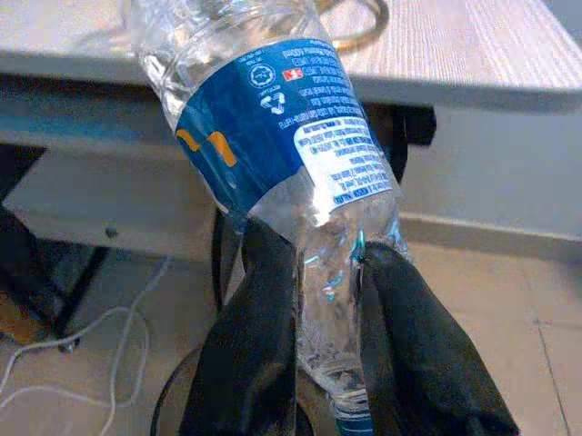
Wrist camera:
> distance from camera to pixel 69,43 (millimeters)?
185mm
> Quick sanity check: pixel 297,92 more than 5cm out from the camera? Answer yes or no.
yes
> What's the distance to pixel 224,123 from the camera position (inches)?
4in
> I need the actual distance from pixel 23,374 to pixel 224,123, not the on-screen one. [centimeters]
95cm
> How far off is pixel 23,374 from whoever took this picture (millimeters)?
781mm
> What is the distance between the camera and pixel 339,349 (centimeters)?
10cm
